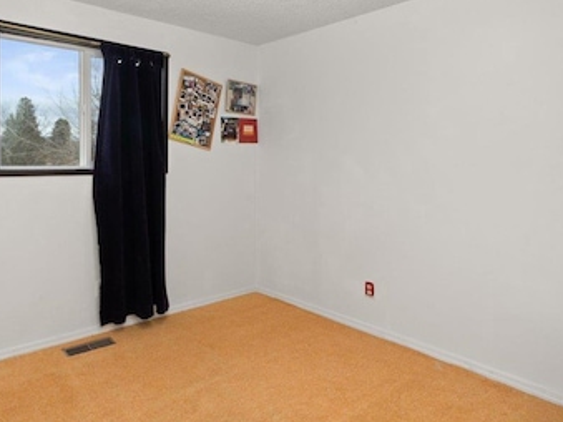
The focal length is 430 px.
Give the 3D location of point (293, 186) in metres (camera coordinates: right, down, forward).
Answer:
(0.07, -0.23, 3.80)

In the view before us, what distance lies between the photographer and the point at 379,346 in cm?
316

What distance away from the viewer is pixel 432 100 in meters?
2.92

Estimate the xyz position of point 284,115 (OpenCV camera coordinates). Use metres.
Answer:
(0.00, -0.87, 3.81)

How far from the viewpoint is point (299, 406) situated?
2.36m

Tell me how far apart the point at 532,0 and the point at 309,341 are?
2.46 m

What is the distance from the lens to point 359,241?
134 inches

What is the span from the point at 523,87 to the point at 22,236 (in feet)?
10.3

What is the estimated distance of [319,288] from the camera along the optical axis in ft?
12.1

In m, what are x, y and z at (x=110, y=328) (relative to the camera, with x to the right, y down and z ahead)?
(-1.29, 0.85, 3.09)

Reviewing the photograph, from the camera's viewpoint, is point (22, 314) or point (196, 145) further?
point (196, 145)

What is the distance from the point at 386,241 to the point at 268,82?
5.85ft

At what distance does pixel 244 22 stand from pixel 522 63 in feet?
6.18

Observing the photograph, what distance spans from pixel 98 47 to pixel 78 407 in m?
2.29

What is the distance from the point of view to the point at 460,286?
9.62 feet

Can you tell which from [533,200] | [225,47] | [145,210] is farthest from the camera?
[225,47]

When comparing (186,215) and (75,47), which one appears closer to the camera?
(75,47)

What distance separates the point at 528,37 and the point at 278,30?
5.88 ft

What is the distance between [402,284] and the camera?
3186 millimetres

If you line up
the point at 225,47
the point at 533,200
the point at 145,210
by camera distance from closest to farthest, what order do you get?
the point at 533,200 < the point at 145,210 < the point at 225,47

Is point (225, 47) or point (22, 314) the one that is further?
point (225, 47)

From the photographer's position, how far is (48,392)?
226 centimetres

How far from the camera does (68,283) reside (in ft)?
9.31
